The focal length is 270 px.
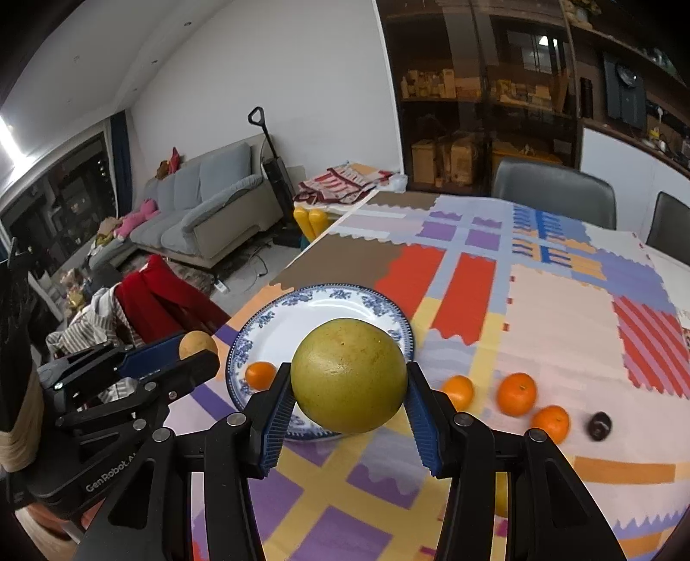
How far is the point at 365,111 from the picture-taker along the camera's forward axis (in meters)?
1.330

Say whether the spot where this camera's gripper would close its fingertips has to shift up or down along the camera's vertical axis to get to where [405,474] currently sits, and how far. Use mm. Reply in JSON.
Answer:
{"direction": "down", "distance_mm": 112}

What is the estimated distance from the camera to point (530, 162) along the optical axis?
0.491 meters

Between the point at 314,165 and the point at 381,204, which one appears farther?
the point at 314,165

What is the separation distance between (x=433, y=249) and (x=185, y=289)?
47.2 cm

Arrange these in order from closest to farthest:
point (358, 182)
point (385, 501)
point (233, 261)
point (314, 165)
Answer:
1. point (385, 501)
2. point (358, 182)
3. point (314, 165)
4. point (233, 261)

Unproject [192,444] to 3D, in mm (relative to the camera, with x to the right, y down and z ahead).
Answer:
(-50, 47, 64)

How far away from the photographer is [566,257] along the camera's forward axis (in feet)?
1.146

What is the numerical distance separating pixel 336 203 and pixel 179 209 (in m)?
2.285

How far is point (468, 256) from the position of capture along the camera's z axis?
39.2cm

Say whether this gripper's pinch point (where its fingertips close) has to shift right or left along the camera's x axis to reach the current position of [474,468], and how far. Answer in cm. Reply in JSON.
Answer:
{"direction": "right", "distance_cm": 3.1}

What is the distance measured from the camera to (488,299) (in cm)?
31.6

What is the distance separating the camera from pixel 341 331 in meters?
0.099

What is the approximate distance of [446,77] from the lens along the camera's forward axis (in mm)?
831

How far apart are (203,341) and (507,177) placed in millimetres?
695

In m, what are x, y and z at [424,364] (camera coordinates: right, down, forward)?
(0.079, 0.069, 0.265)

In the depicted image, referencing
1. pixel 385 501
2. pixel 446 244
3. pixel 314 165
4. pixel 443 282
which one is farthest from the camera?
pixel 314 165

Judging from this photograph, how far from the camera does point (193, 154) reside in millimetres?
2315

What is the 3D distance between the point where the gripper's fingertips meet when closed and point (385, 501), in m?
0.138

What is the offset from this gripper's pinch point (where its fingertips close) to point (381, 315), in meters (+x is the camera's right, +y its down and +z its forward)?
(0.037, -0.015, 0.188)

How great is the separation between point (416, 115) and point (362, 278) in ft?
3.706

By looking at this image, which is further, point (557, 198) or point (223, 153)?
point (223, 153)

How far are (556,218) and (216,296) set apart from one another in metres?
1.909

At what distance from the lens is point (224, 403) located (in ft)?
0.864

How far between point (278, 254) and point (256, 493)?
1.919m

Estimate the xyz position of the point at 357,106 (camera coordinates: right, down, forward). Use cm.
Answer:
(5.1, -116.5, 132.4)
